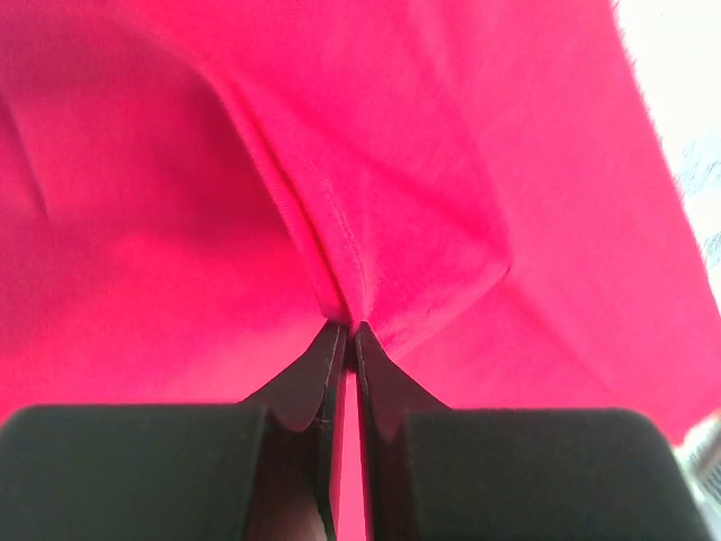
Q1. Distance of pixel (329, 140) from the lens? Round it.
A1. Approximately 7 inches.

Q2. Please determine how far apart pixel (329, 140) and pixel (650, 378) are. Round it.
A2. Approximately 14 inches.

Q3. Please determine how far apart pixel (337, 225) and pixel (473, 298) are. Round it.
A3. Approximately 4 inches.

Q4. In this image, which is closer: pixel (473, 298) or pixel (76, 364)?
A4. Pixel (76, 364).

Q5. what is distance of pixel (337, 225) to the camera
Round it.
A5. Approximately 7 inches.

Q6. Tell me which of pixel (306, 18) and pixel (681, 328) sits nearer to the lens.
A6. Pixel (306, 18).

